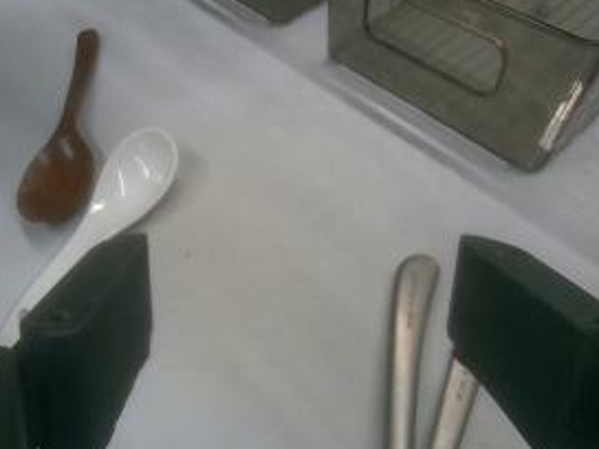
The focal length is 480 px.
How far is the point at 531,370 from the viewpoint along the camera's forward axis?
0.079 meters

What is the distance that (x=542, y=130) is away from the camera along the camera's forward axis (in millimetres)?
235

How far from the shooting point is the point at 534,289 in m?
0.080

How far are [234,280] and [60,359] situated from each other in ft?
0.537

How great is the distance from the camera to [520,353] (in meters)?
0.082

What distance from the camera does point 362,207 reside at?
9.78 inches

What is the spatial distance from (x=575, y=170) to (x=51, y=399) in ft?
0.875

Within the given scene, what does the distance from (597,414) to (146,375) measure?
0.564 feet

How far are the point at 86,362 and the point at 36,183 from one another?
0.210 meters

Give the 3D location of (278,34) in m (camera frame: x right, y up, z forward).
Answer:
(-0.015, 0.134, 0.337)

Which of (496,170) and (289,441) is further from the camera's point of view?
(496,170)

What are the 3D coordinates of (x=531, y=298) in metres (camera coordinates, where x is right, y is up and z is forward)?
(0.037, -0.012, 0.079)

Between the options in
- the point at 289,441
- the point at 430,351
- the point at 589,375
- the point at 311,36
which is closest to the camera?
the point at 589,375

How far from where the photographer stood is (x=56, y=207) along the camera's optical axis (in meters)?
0.234

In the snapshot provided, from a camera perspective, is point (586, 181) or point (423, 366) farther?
point (586, 181)

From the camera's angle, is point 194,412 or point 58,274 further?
point 58,274

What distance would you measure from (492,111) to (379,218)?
0.252 feet

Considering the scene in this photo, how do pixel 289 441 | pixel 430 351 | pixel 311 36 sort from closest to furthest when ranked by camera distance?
pixel 289 441 < pixel 430 351 < pixel 311 36

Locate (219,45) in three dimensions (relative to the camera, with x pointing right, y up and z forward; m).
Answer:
(-0.057, 0.125, 0.332)

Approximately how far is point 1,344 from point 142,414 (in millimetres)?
73

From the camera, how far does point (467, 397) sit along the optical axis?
191 millimetres

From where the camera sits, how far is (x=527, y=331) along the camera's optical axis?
0.263ft

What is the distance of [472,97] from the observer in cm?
25.0
